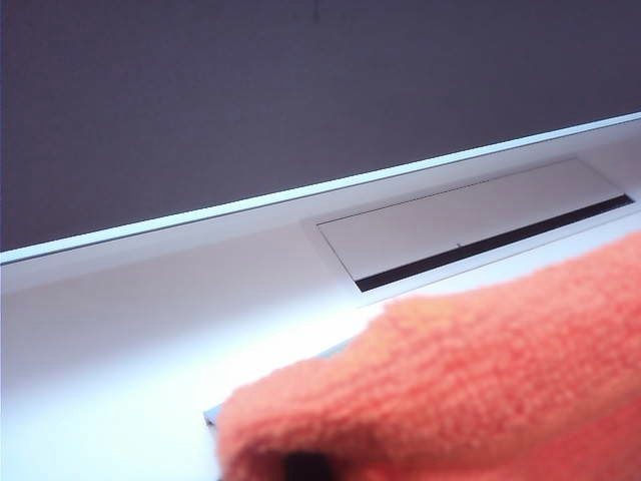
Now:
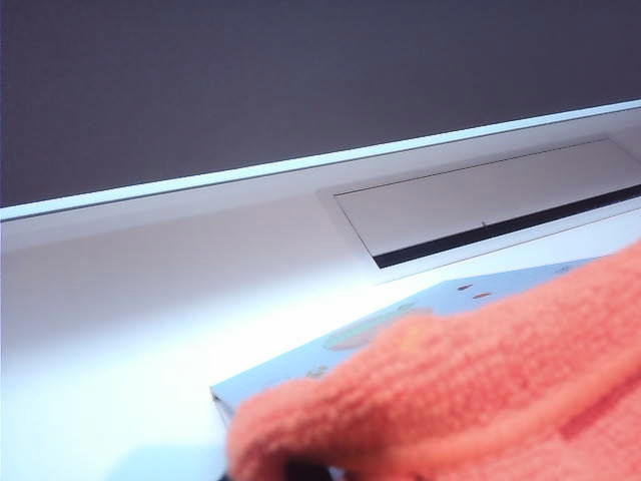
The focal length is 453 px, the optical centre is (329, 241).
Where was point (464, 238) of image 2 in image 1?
[442, 259]
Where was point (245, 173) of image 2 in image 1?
[233, 207]
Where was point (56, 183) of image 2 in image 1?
[55, 226]
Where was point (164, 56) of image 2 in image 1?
[153, 107]
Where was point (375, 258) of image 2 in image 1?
[357, 282]
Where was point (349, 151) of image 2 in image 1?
[334, 181]
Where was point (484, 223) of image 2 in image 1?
[459, 245]
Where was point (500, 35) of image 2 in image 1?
[464, 70]
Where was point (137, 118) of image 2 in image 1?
[129, 163]
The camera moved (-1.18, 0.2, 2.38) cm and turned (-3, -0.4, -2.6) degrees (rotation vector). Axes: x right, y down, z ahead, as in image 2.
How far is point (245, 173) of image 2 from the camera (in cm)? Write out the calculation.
Match in image 1: (233, 207)
Lens distortion: small
Corrected for the turn = (233, 207) rotated by (3, 0.4, 2.6) degrees = (238, 179)
Parallax in x = 238 - 245 = -7 px, too small to triangulate
Depth by eye ~ 43.5 cm
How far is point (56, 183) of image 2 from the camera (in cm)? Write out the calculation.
Match in image 1: (55, 226)
Lens distortion: small
Corrected for the turn = (55, 226) rotated by (3, 0.4, 2.6) degrees = (60, 190)
Parallax in y = 190 - 183 = 7 px, too small to triangulate
Depth by eye ~ 34.6 cm
